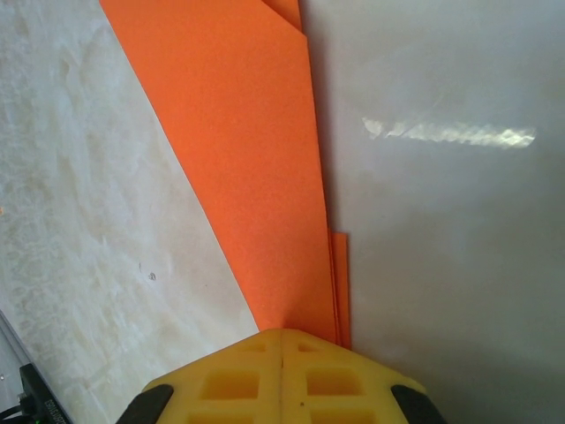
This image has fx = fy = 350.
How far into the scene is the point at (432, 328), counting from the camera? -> 2.7 inches
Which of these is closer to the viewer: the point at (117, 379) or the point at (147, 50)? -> the point at (147, 50)
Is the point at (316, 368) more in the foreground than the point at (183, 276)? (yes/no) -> yes
